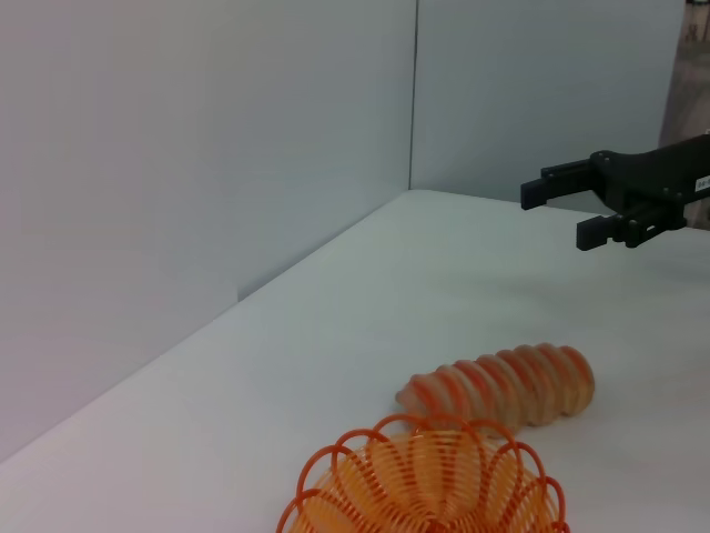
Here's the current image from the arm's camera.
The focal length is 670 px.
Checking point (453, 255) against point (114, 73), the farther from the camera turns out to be point (453, 255).
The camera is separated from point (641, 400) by 48 cm.
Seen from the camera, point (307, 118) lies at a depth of 66 cm.
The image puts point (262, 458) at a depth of 43 cm.
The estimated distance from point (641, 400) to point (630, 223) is 13 cm.
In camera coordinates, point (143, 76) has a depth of 47 cm.
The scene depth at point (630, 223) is 48 cm.
